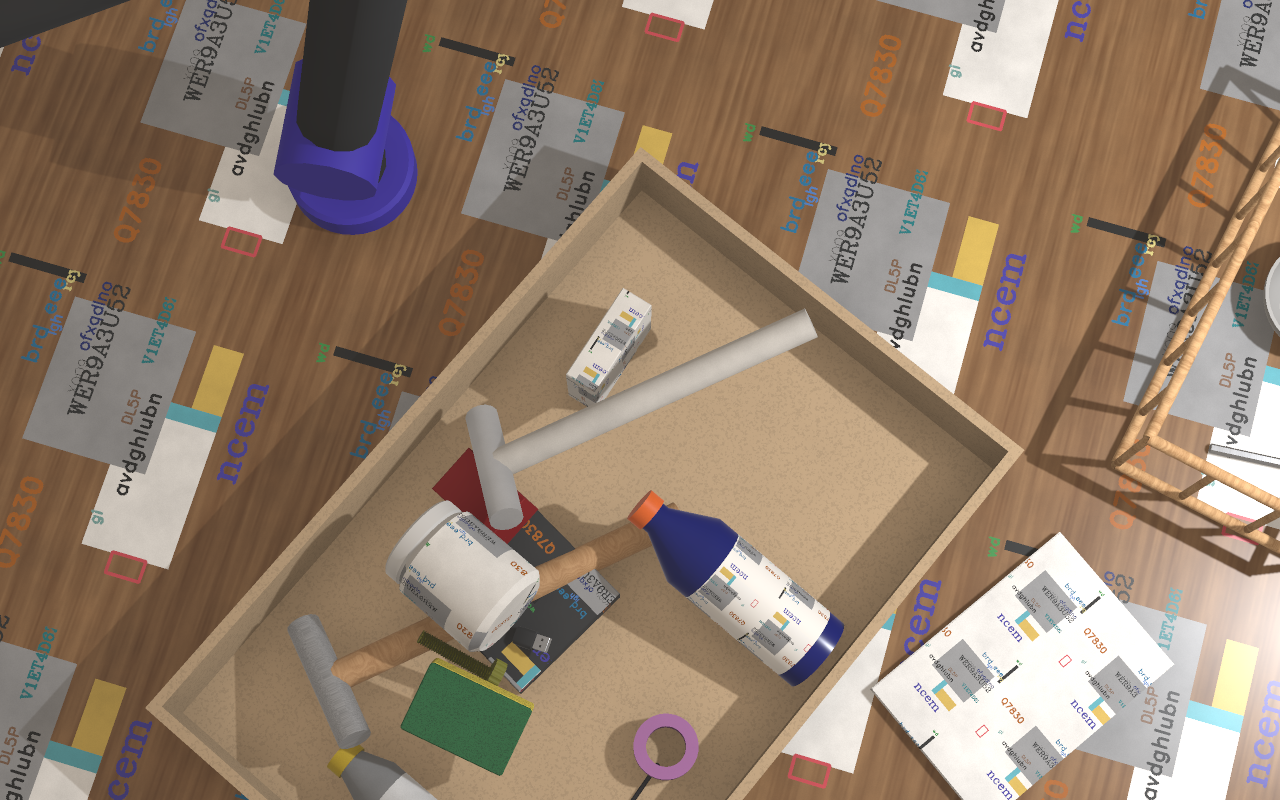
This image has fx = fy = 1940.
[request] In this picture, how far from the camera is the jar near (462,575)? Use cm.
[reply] 148cm
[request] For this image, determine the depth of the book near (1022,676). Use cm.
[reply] 158cm
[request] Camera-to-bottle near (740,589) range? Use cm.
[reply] 152cm
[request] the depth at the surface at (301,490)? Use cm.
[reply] 162cm
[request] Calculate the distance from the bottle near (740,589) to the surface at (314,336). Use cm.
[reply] 43cm
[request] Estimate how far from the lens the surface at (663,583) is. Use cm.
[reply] 160cm
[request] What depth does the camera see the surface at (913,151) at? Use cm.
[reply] 169cm
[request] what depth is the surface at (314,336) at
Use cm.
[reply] 165cm
